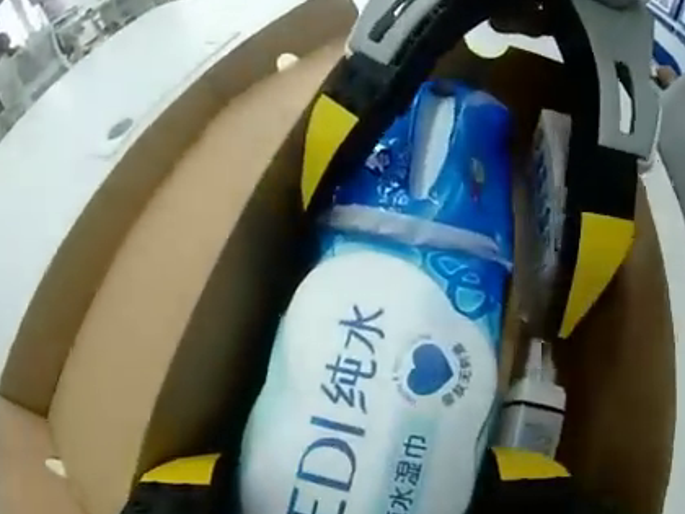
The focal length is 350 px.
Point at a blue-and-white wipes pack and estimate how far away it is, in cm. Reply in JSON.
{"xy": [367, 431], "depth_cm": 10.1}
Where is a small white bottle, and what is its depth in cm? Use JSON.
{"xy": [534, 405], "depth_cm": 13.1}
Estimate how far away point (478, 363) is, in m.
0.105
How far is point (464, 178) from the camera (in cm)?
14.7
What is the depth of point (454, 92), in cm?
17.7
